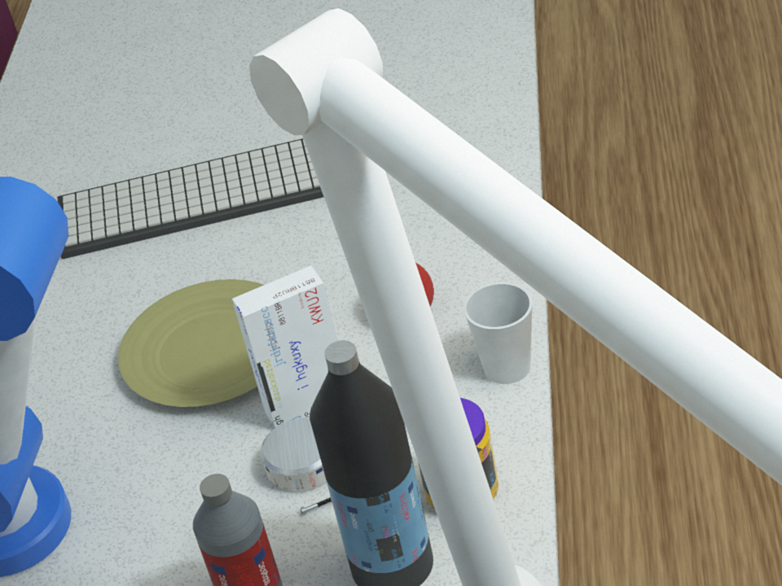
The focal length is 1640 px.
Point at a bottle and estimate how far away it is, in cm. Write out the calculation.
Location: (233, 537)
Edges: (198, 545), (263, 524)
Size in pixels = √((263 - 198)² + (545 - 524)²) = 68 px
Physical size ≈ 6.7 cm
Depth = focal length × physical size / size in pixels = 1640 × 6.7 / 68 = 161.6 cm
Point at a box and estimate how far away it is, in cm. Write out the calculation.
Location: (287, 342)
Edges: (249, 359), (335, 334)
Size in pixels = √((335 - 249)² + (359 - 334)²) = 90 px
Physical size ≈ 10.1 cm
Depth = focal length × physical size / size in pixels = 1640 × 10.1 / 90 = 184.0 cm
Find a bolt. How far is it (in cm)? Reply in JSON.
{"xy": [314, 505], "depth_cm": 178.4}
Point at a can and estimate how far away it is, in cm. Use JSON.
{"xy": [292, 456], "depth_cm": 180.5}
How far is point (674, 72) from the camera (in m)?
3.448
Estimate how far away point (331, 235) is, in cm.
214.0
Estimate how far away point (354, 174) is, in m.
1.220
